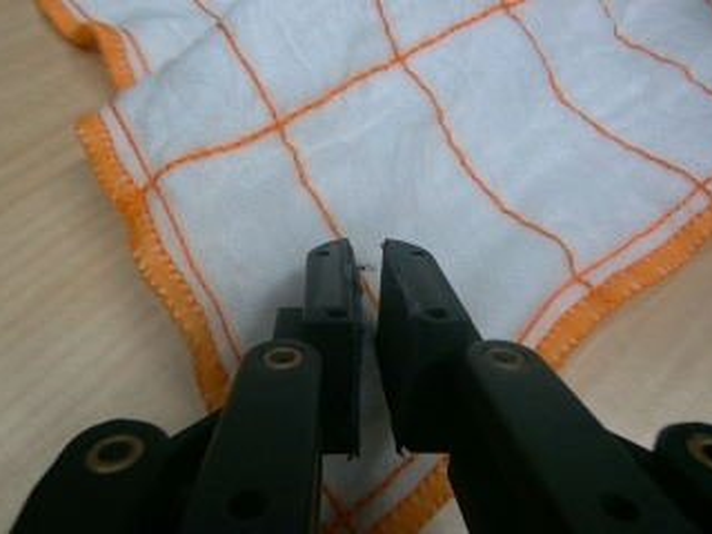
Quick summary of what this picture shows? A black gripper is positioned over a white and orange checked cloth lying on a light wood-look surface.
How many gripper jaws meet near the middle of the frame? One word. Two
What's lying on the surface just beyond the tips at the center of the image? It's a white cloth with orange grid lines and an orange stitched edge.
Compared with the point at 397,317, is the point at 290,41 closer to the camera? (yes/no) no
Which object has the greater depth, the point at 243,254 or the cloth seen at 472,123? cloth seen at 472,123
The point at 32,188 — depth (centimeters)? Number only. 12.3
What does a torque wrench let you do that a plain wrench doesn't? It lets you tighten a fastener to a specific torque.
